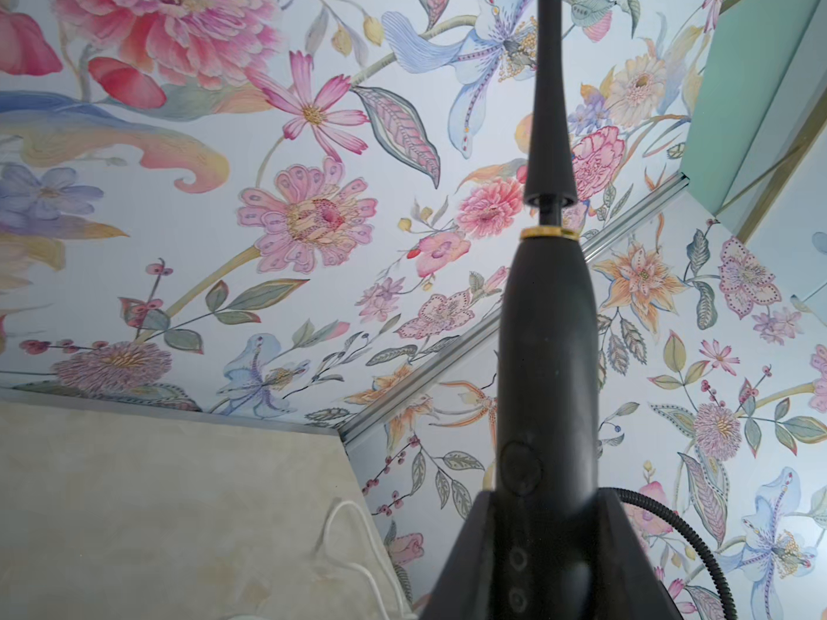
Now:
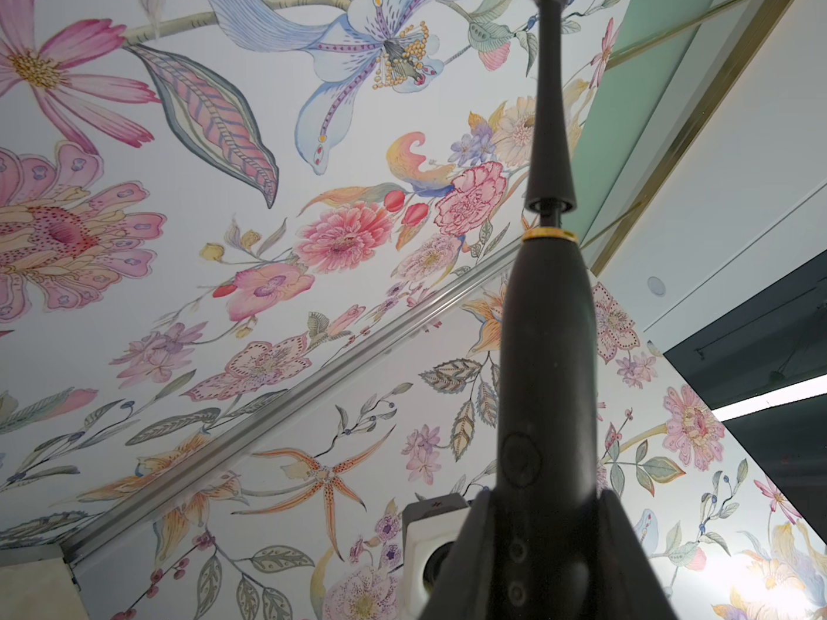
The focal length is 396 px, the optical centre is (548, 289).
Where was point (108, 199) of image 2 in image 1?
[347, 191]
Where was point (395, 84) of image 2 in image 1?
[515, 74]
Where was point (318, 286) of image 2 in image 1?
[473, 250]
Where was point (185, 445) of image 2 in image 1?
[398, 372]
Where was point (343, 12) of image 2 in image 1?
[472, 27]
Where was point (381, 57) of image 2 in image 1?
[502, 55]
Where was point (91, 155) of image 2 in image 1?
[338, 163]
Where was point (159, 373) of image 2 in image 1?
[380, 314]
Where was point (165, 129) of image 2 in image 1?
[373, 140]
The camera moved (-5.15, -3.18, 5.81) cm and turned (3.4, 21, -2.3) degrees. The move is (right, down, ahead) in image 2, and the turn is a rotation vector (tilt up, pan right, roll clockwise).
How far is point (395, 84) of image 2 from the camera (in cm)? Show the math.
Match in image 1: (515, 74)
Lens distortion: small, but non-square pixels can throw off triangulation
Depth by eye ≈ 38.9 cm
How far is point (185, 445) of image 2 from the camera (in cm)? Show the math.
Match in image 1: (398, 372)
Lens distortion: small, but non-square pixels can throw off triangulation
Depth by eye ≈ 59.8 cm
